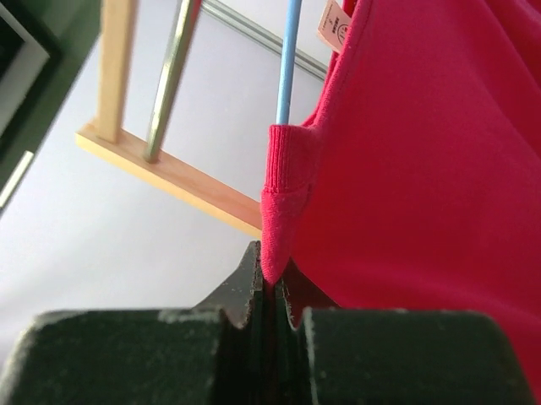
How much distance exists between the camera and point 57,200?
781mm

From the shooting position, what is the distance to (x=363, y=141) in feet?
0.590

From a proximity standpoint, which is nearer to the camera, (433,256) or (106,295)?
(433,256)

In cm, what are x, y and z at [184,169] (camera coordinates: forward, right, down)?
(25.4, -6.8, -2.8)

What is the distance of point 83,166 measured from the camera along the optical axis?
2.591ft

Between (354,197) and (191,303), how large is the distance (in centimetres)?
75.0

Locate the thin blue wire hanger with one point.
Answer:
[287, 58]

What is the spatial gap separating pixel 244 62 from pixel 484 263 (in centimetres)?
81.5

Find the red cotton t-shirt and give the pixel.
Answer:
[406,152]

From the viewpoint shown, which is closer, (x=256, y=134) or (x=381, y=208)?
(x=381, y=208)

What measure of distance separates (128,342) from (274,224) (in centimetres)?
6.9

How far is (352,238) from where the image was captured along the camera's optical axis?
6.79 inches

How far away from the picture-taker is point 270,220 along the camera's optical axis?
10.0cm

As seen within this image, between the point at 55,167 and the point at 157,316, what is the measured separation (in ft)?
2.980

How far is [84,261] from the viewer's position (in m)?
0.793

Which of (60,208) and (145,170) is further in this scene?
(60,208)

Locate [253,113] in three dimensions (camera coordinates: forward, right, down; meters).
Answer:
(0.877, -0.055, -0.246)

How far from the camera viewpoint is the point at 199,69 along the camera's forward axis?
851 millimetres

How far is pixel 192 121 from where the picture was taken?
84.9cm
